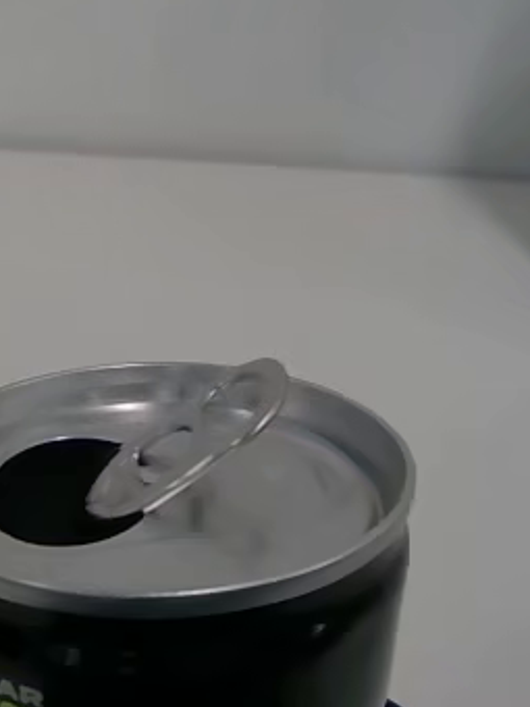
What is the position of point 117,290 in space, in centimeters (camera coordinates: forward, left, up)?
(33.8, 6.1, 2.6)

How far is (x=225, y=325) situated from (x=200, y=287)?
31 millimetres

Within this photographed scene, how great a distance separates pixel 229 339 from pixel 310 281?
0.068 metres

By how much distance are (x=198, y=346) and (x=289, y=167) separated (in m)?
0.212

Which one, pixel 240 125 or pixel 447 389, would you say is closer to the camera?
pixel 447 389

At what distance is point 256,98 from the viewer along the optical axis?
469mm

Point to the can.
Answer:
(152,641)

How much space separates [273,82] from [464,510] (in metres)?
0.296

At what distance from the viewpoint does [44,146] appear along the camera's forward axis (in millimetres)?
457

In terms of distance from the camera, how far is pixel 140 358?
11.69 inches

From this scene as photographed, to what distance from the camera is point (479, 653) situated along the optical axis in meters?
0.203

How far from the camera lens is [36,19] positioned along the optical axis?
423 millimetres

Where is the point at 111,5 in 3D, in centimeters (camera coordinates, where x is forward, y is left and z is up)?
(42.8, 7.9, 17.7)

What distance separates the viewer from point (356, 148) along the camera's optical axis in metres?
0.495

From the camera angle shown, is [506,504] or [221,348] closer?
[506,504]

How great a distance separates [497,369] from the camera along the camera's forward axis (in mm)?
330

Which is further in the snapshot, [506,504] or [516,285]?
[516,285]

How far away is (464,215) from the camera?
1.525 ft
